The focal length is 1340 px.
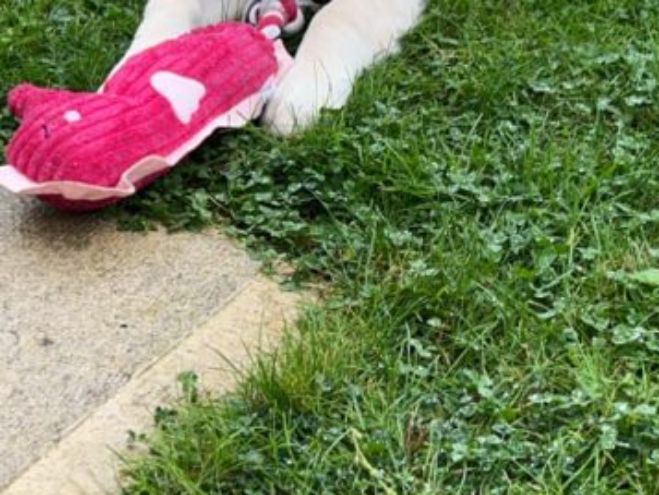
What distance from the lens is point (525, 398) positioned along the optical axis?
2069 mm

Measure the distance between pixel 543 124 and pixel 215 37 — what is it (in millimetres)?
710

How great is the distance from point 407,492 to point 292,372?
0.93 ft

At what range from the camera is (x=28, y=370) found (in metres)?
2.15

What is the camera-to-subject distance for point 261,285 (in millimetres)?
2381

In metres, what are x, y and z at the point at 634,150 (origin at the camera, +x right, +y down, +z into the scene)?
(0.62, -0.20, 2.72)

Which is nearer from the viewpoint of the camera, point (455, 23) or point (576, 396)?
point (576, 396)

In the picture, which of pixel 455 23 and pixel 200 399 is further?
pixel 455 23

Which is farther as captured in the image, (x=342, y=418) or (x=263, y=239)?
(x=263, y=239)

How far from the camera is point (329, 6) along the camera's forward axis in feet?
10.4

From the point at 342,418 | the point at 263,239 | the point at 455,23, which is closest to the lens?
the point at 342,418

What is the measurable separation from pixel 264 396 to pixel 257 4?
4.96ft

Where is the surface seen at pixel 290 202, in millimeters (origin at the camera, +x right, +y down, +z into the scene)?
(-75, -87, 2574)

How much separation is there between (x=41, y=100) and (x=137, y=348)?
61cm

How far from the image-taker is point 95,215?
253cm

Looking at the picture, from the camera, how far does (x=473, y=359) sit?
2172mm

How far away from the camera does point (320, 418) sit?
2017mm

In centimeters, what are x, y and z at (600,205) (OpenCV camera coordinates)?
(51, -8, 253)

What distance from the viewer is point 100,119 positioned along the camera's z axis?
244 cm

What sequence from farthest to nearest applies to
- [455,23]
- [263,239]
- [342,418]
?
1. [455,23]
2. [263,239]
3. [342,418]

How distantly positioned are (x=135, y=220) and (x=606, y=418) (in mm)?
977

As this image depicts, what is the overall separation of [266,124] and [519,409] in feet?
3.21

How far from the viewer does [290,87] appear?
281cm
